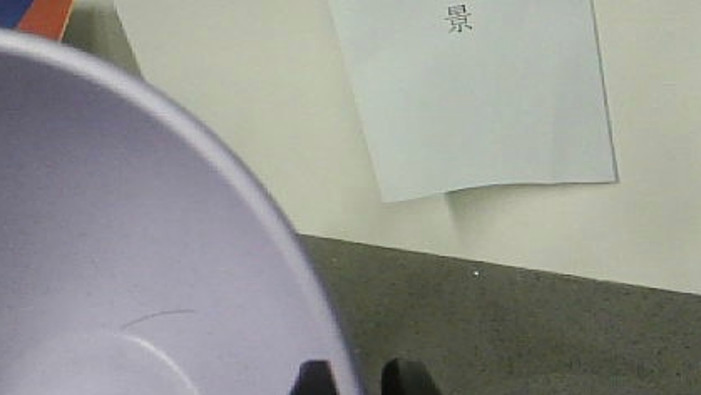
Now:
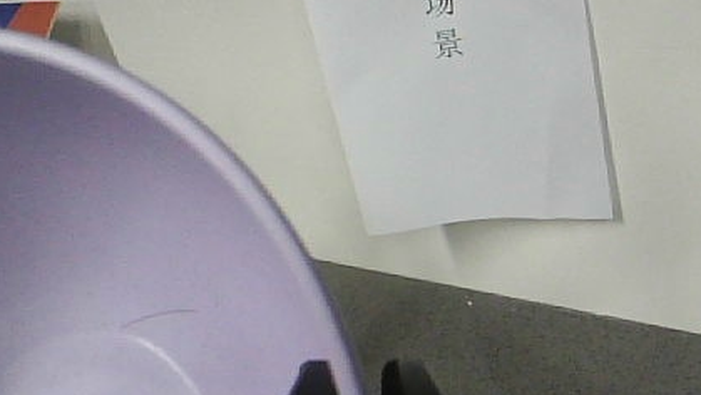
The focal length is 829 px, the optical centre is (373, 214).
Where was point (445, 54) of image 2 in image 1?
[456, 29]
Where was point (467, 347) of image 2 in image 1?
[475, 313]
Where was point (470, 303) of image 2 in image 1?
[477, 272]
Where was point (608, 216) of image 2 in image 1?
[609, 179]
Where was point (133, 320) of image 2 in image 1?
moved
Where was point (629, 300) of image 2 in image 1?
[629, 264]
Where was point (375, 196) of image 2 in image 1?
[387, 169]
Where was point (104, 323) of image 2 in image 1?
moved
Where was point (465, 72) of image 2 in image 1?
[474, 48]
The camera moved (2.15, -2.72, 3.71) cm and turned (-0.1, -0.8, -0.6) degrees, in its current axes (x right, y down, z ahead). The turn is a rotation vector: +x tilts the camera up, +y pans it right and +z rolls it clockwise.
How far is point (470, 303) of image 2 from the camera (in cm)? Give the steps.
In image 1: (477, 272)
Lens distortion: small
Without the rotation = (477, 272) rotated by (0.1, 0.8, 0.6) degrees = (488, 272)
Disparity in y = 272 - 303 = -31 px
Pixels from centre = 272 - 214 = 58 px
Depth = (focal length · move down - pixels from centre · move ahead) / disparity = (829 · (-2.72) - 58 · 3.71) / (-31) = (-2254.88 - 215.18) / (-31) = -2470.06 / (-31) = 79.7 cm
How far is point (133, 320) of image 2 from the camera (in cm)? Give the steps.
In image 1: it moved, so can't triangulate
Depth ≈ 16.6 cm
